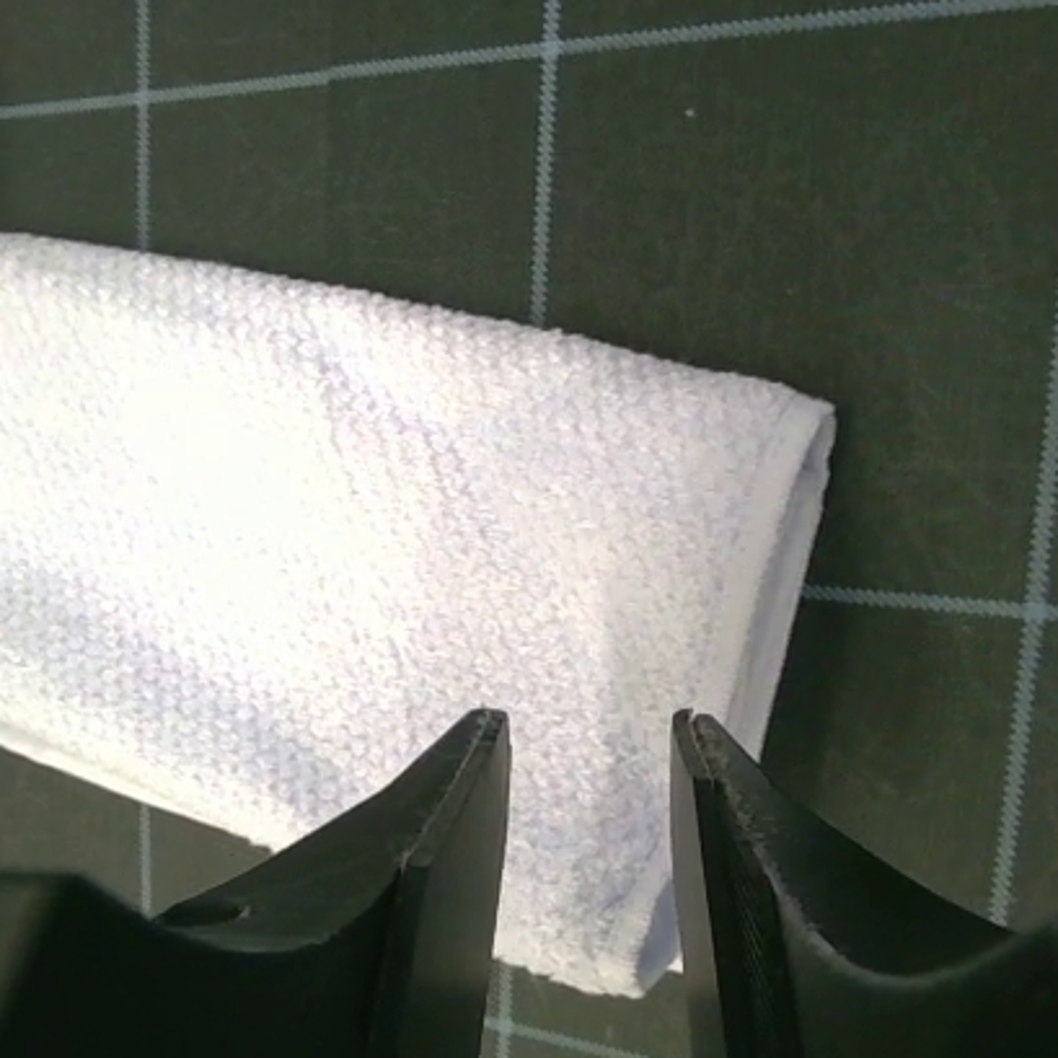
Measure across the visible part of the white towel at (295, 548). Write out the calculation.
Physical size ≈ 12.1 cm
Opposite edges: (229, 831), (356, 292)
Size in the image = √((356 − 229)² + (831 − 292)²) = 554 px
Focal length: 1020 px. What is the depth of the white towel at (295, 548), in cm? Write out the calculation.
Depth = focal length × physical size ÷ size in the image = 1020 × 12.1 ÷ 554 = 22.3 cm
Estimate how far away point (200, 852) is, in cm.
26.5
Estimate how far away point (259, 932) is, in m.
0.066
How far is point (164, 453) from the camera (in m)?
0.230
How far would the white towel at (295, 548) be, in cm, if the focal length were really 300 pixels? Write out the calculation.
Depth = focal length × physical size ÷ size in the image = 300 × 12.1 ÷ 554 = 6.6 cm
